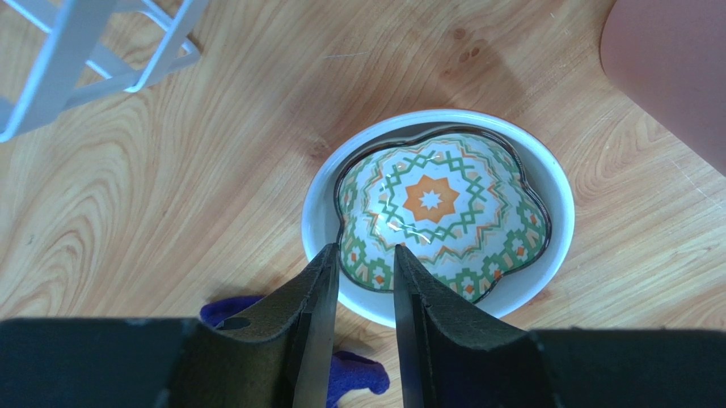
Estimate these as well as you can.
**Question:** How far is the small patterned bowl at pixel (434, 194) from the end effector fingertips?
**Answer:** 63 millimeters

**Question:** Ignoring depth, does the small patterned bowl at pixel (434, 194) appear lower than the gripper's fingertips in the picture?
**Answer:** no

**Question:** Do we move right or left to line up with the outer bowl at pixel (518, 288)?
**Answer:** right

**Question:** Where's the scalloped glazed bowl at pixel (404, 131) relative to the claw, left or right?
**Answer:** right

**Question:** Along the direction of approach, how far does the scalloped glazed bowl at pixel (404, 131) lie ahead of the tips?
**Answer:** 34 millimeters

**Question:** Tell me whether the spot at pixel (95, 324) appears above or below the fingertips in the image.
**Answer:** below

